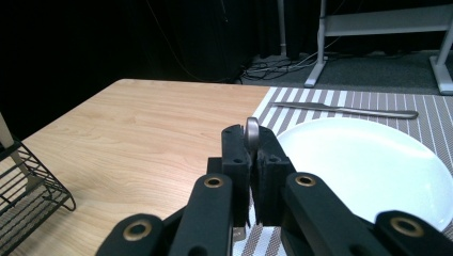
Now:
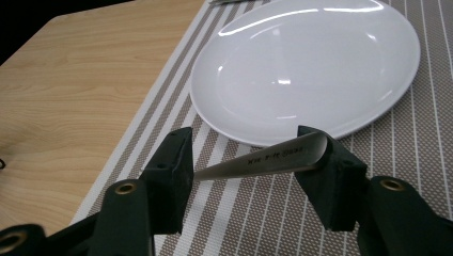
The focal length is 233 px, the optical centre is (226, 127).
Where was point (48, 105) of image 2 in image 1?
[117, 158]
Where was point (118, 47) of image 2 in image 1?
[184, 120]
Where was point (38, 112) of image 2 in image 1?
[108, 163]
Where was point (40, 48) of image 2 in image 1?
[108, 103]
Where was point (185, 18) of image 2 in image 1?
[246, 110]
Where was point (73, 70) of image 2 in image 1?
[141, 132]
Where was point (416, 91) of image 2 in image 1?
out of view
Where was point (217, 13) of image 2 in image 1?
[275, 112]
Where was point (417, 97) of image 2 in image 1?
out of view
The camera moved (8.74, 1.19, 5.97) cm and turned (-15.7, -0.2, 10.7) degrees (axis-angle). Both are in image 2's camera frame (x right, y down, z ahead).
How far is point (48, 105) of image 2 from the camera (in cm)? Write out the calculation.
Match in image 1: (117, 158)
Lens distortion: small
With the camera's turn undone = (117, 158) rotated by (15.7, 0.2, -10.7) degrees = (121, 114)
Parallax in x = 121 − 48 = 73 px
Pixels from centre = 121 − 226 = -105 px
Depth = (focal length × move right − pixels from centre × move ahead) / parallax = (233 × 8.74 − (-105) × 5.97) / 73 = (2036.42 − (-626.85)) / 73 = 2663.27 / 73 = 36.5 cm
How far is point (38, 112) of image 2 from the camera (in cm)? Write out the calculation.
Match in image 1: (108, 163)
Lens distortion: small
With the camera's turn undone = (108, 163) rotated by (15.7, 0.2, -10.7) degrees = (114, 120)
Parallax in x = 114 − 38 = 76 px
Pixels from centre = 114 − 226 = -112 px
Depth = (focal length × move right − pixels from centre × move ahead) / parallax = (233 × 8.74 − (-112) × 5.97) / 76 = (2036.42 − (-668.64)) / 76 = 2705.06 / 76 = 35.6 cm
